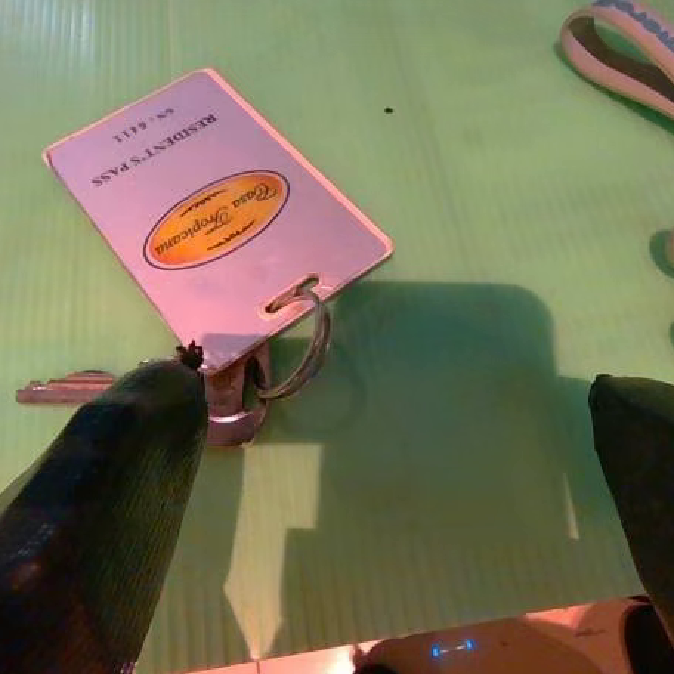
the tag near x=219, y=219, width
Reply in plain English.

Somewhere near 2.0 inches.

